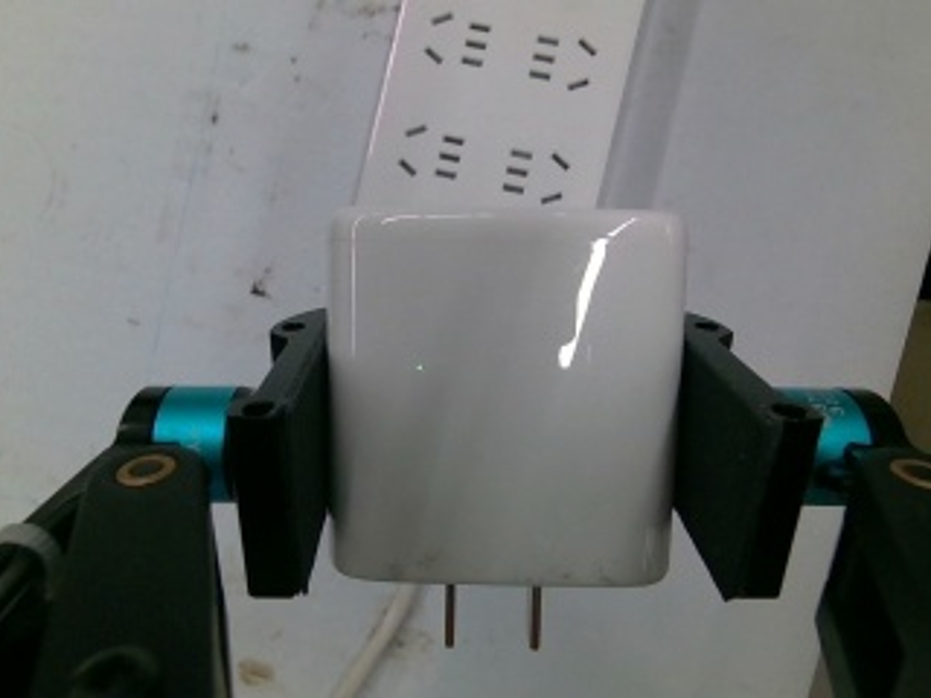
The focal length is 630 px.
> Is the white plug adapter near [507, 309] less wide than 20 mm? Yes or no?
no
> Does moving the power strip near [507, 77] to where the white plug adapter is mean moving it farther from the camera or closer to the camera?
closer
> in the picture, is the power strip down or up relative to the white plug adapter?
up
